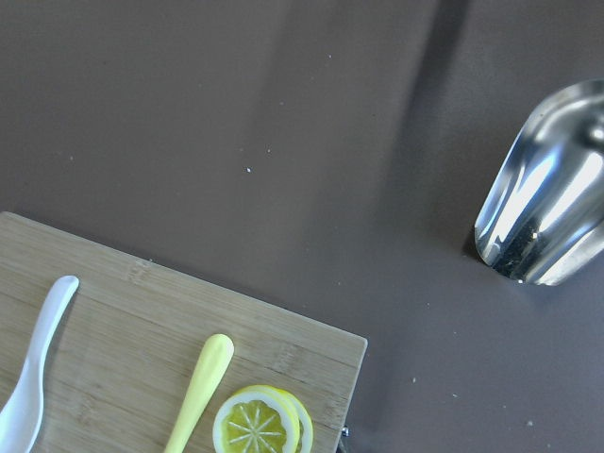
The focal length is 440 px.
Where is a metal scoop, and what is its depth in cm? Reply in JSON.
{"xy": [540, 226], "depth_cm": 29.8}
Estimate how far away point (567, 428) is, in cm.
29.2
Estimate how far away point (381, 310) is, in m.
0.325
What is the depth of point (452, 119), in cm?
34.2
